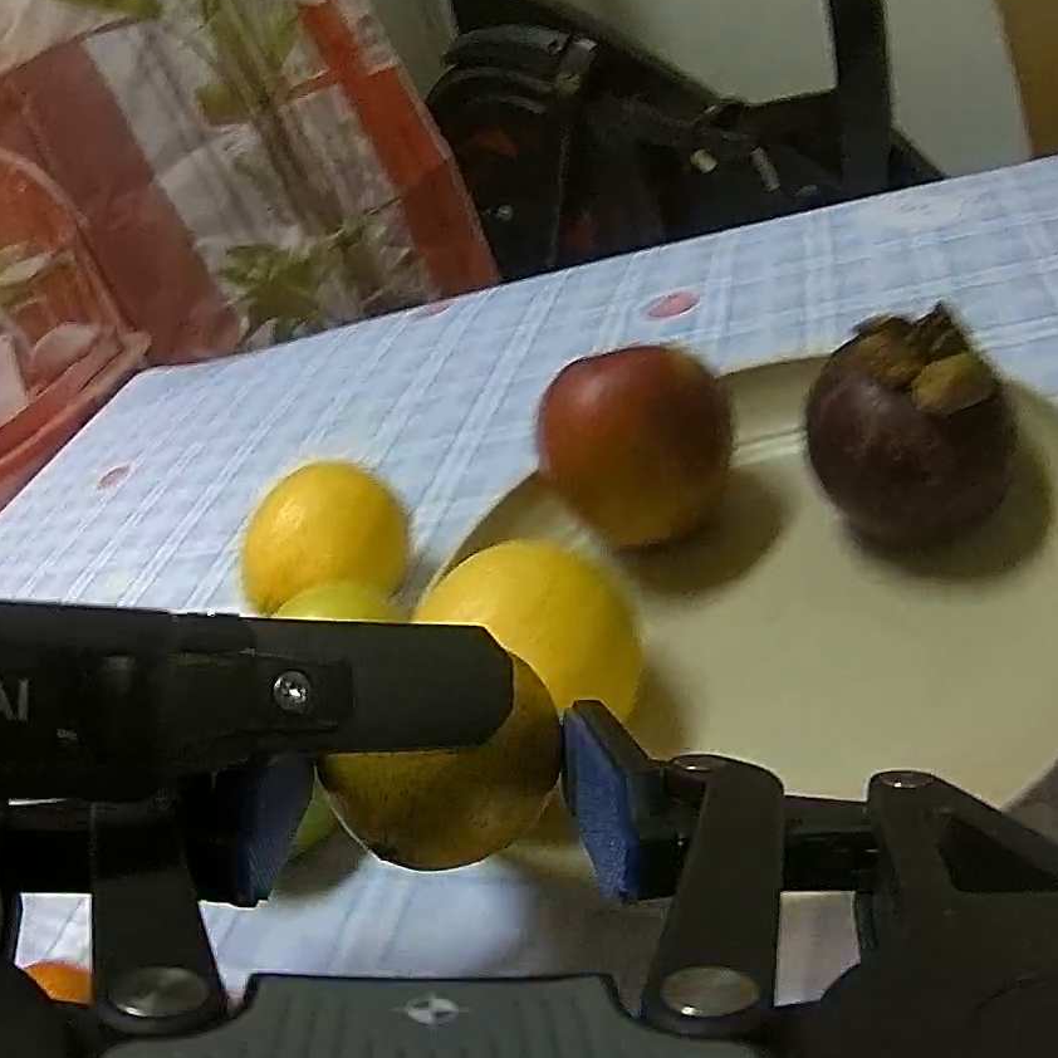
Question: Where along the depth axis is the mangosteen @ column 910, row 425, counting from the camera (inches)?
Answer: 8 in

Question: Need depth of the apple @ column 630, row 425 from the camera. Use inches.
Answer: 10 in

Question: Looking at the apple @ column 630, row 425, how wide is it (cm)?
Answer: 6 cm

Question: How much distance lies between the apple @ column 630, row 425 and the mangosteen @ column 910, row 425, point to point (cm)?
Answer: 8 cm

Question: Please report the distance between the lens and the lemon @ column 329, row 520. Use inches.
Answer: 12 in

